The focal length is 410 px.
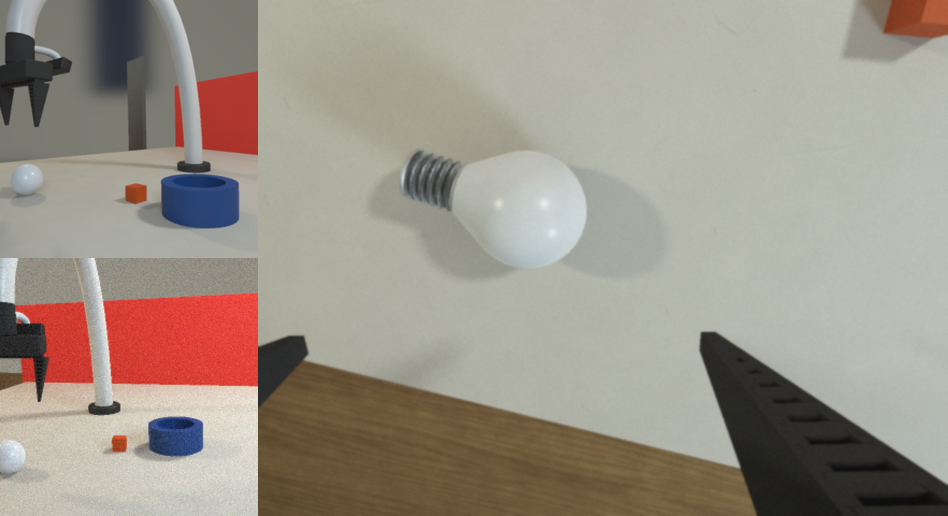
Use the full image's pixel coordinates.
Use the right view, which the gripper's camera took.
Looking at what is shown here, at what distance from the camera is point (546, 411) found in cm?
28.4

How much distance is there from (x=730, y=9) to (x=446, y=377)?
10.87 inches

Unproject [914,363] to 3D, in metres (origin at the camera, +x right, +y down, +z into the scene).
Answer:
(0.206, 0.070, 0.269)

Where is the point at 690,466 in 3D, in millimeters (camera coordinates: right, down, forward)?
(235, 561, 1092)

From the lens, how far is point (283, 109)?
221 millimetres

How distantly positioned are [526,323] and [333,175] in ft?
0.461

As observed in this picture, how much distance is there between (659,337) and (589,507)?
1.096 metres

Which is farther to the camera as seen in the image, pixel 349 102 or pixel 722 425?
pixel 722 425

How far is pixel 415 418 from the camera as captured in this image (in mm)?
1047

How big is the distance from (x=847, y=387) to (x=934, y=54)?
20.4 centimetres

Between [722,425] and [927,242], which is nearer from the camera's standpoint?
[927,242]

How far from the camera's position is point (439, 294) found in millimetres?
256

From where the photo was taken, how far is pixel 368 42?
0.210 metres

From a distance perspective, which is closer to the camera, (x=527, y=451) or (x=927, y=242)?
(x=927, y=242)

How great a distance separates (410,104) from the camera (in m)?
0.219

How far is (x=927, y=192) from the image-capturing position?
23.2 centimetres

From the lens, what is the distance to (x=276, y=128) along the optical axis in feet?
0.734
